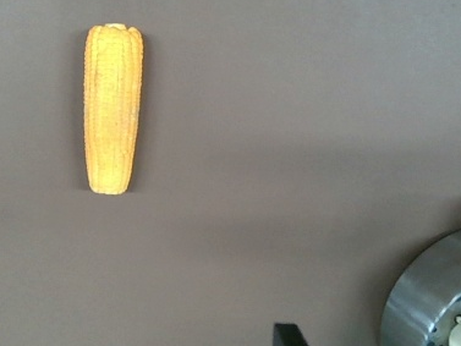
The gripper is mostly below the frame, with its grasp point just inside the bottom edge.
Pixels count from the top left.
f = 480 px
(1) How much lateral travel brings the tool tip in line with the yellow-orange corn cob at [113, 47]? Reply in plain English.
Solution: Should be 3.5 cm to the left.
(2) wrist cam: the yellow-orange corn cob at [113, 47] above or below the jaws' center line, how far
Reply in plain English.
Solution: Offset is 12.9 cm up.
(3) If the hand keeps moving straight where it points, how far until the fingertips are level with the yellow-orange corn cob at [113, 47]? Reply in plain English.
Solution: That'd be 25.4 cm.
